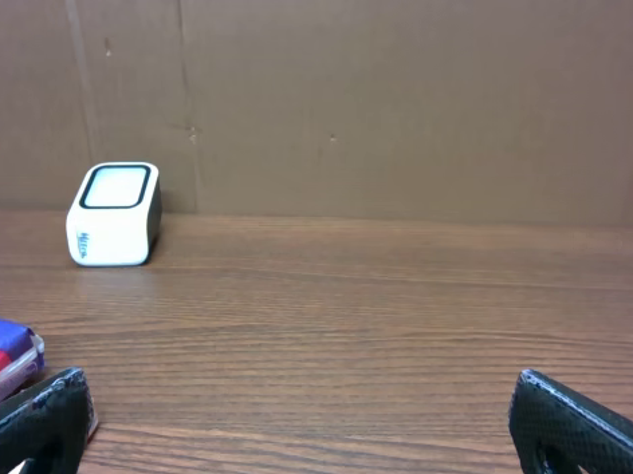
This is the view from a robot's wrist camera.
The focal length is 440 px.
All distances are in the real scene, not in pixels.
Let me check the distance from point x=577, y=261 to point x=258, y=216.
42.2 centimetres
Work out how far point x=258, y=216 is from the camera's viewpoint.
64.2 centimetres
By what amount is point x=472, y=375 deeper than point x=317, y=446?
6.8 centimetres
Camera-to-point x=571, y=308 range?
45.4 centimetres
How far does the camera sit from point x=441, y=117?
57.9 centimetres
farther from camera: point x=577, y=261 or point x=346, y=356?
point x=577, y=261
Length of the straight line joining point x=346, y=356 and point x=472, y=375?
10.3 centimetres
